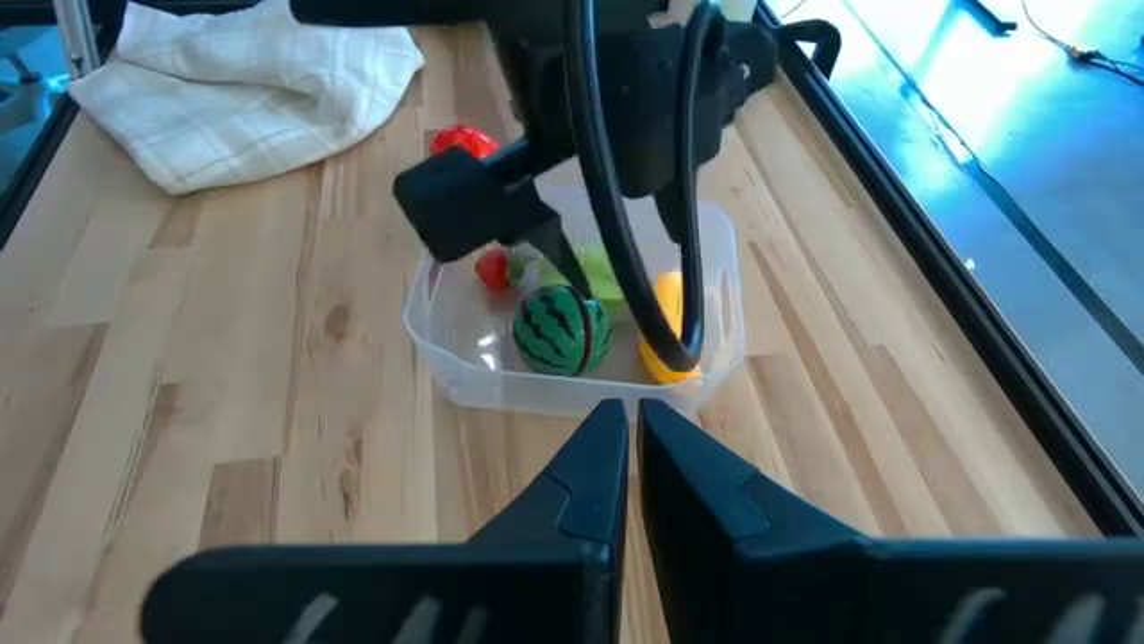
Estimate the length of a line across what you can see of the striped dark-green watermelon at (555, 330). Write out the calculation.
Physical span ≈ 6.5 cm
Edge pixels: (513, 330), (610, 330)
Span in pixels = 610 - 513 = 97 px
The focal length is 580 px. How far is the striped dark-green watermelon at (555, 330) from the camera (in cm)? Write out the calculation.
Distance from the camera = focal length · physical span / span in pixels = 580 · 6.5 / 97 = 38.9 cm
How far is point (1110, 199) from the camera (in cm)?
232.5
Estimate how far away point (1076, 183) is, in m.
2.383
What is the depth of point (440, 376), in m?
0.371
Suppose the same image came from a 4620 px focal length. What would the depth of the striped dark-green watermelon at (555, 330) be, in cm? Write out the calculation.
Distance from the camera = focal length · physical span / span in pixels = 4620 · 6.5 / 97 = 309.6 cm
